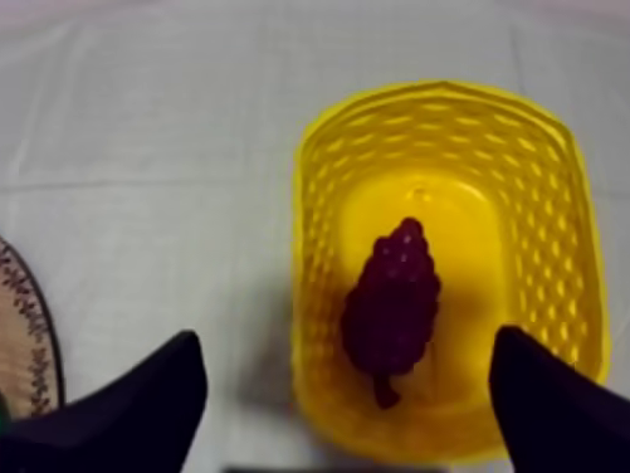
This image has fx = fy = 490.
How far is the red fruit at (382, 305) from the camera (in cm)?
32.5
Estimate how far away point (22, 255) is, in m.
0.341
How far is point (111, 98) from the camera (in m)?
0.383
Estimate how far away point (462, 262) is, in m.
0.360
